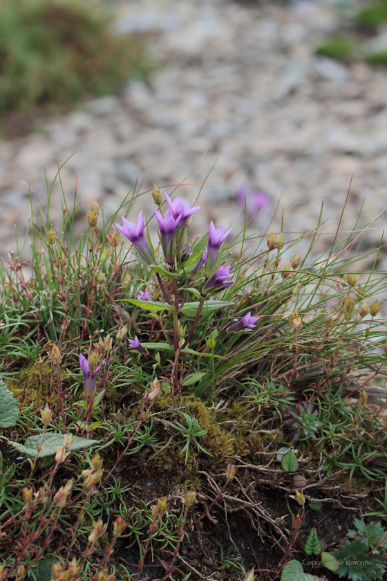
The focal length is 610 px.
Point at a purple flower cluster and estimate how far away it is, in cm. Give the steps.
Position in the image: (174, 227)
Endpoints: (169, 264), (178, 198)
Size in pixels = √((178 − 169)² + (264 − 198)²) = 67 px
Real size ≈ 3.2 cm
Distance = focal length × real size / size in pixels = 610 × 3.2 / 67 = 29.1 cm
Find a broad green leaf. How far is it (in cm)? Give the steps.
Position in the image: (50, 445)
Endpoints: (14, 447), (98, 441)
Size in pixels = √((98 − 14)² + (447 − 441)²) = 84 px
Real size ≈ 3.9 cm
Distance = focal length × real size / size in pixels = 610 × 3.9 / 84 = 28.3 cm
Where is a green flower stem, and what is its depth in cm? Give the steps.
Position in the image: (194, 322)
Endpoints: (184, 348), (204, 297)
Size in pixels = √((204 − 184)² + (348 − 297)²) = 55 px
Real size ≈ 2.8 cm
Distance = focal length × real size / size in pixels = 610 × 2.8 / 55 = 31.1 cm
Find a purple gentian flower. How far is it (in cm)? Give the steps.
Position in the image: (183, 223)
Endpoints: (180, 198), (182, 261)
Size in pixels = √((182 − 180)² + (261 − 198)²) = 63 px
Real size ≈ 3.1 cm
Distance = focal length × real size / size in pixels = 610 × 3.1 / 63 = 30.0 cm
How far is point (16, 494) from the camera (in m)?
0.290
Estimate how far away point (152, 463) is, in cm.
31.4
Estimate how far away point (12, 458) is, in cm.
29.9
